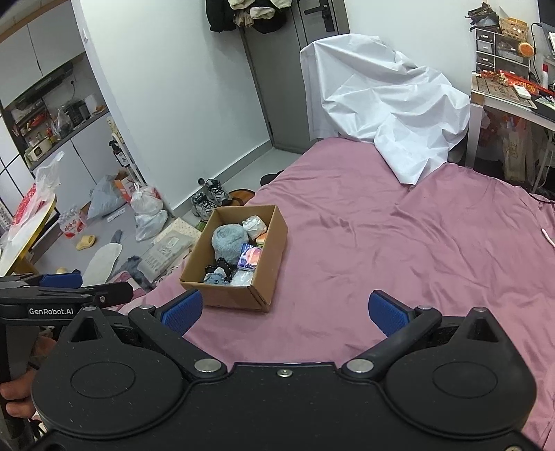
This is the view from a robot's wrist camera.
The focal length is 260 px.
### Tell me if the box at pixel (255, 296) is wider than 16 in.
No

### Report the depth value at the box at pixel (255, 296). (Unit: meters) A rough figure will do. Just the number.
0.42

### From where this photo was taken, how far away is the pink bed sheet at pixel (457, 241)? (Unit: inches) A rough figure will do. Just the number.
17

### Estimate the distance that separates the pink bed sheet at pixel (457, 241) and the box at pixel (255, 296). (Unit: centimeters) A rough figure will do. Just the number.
41

